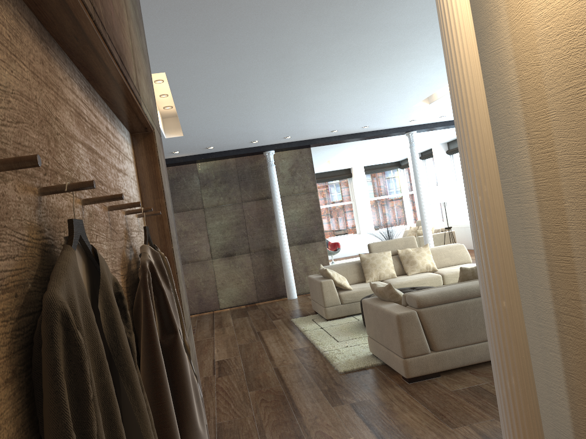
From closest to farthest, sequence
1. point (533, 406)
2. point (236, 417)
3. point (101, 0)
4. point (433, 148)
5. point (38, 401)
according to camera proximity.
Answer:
point (38, 401), point (101, 0), point (533, 406), point (236, 417), point (433, 148)

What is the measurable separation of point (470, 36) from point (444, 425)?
2.40 meters

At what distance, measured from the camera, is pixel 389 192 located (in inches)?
707

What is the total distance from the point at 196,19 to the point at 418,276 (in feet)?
16.9

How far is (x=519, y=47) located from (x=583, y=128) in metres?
0.57

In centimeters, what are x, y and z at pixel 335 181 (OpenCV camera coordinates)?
(148, -132, 1767)

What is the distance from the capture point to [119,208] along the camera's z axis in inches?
59.2

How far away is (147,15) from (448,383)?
11.6 feet

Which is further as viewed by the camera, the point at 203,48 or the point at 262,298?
the point at 262,298

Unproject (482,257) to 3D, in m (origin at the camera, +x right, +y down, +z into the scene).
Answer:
(0.91, 0.18, 2.44)

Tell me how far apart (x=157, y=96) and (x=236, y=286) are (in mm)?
4615

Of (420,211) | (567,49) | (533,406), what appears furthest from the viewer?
(420,211)

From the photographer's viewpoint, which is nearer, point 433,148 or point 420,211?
point 420,211

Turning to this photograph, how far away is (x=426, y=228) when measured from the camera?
33.7 feet

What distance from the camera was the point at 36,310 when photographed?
0.80 m

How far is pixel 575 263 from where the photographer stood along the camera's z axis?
2.31m

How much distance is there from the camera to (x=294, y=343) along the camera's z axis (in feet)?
20.3

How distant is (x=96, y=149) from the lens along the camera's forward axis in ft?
4.84

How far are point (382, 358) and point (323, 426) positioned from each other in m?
1.27

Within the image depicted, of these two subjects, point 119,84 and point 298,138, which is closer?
point 119,84

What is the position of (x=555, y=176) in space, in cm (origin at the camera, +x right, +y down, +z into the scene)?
(122, -20, 235)

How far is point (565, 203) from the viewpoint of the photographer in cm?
231

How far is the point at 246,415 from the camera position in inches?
160
